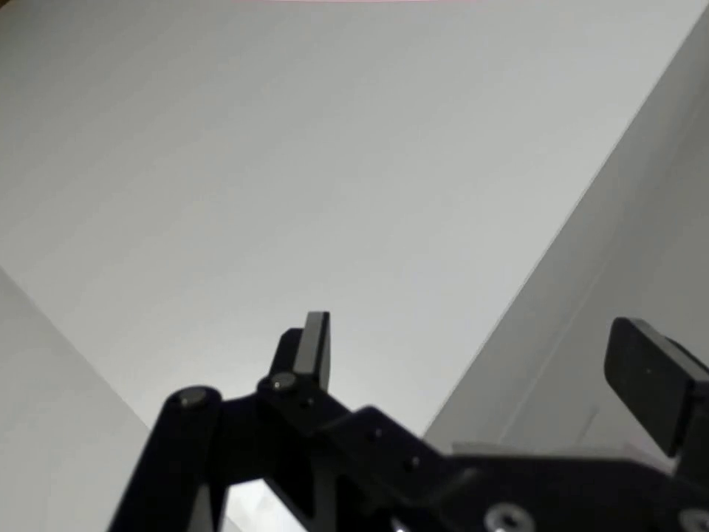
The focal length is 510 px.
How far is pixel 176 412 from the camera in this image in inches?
4.11

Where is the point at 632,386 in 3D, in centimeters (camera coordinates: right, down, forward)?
(7.9, 3.4, 14.5)

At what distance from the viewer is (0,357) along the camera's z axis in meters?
0.449

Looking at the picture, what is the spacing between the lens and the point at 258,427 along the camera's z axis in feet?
0.374

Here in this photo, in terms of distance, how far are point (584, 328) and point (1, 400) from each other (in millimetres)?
554

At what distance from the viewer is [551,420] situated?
505 mm

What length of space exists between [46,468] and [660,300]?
0.581m

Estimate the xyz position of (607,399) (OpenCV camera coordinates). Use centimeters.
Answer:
(24.7, 13.0, 49.5)

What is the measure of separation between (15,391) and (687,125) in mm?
737

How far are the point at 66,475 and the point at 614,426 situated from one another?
1.579 feet

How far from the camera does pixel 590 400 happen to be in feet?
1.640

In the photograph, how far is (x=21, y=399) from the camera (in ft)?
1.402

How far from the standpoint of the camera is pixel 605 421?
1.602 ft

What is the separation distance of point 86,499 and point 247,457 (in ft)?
1.146

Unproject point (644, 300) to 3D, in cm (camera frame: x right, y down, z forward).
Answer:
(29.8, 3.5, 52.3)

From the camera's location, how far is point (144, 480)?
86 mm

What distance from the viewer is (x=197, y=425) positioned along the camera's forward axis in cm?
10.1

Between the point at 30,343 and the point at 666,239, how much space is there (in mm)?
636
